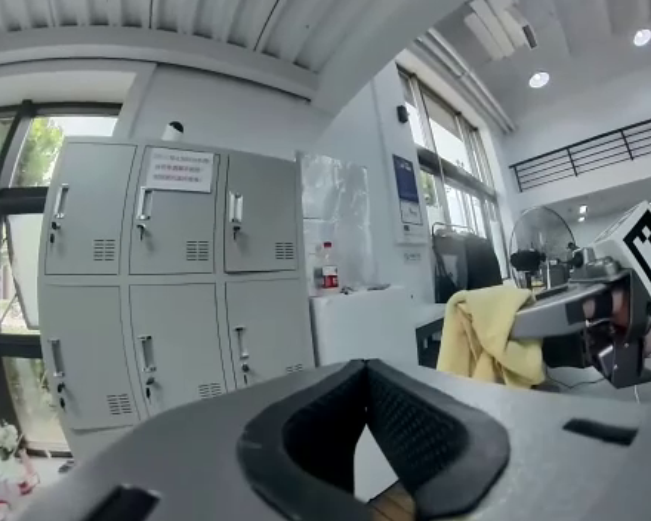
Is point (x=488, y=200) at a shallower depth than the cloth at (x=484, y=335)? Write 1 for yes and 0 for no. 0
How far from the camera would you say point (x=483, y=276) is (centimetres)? I'd estimate 194.0 centimetres.
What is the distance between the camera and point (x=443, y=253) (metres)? About 1.968 metres.
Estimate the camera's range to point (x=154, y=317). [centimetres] 60.3 centimetres from the camera.
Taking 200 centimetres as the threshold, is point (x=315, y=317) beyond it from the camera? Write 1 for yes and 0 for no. 0
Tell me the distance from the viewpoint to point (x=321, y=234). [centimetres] 101.2 centimetres, roughly.
